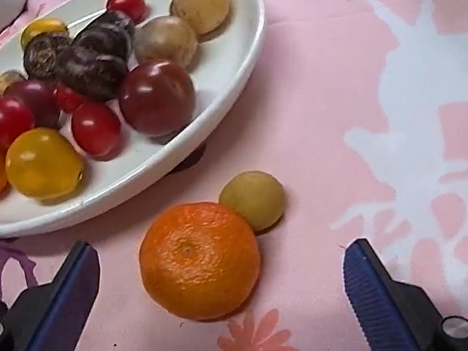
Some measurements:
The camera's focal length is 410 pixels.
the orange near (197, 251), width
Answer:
4.5cm
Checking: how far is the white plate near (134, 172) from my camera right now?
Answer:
16.6cm
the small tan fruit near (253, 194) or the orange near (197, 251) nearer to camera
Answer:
the orange
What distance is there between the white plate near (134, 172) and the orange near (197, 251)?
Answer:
4.5cm
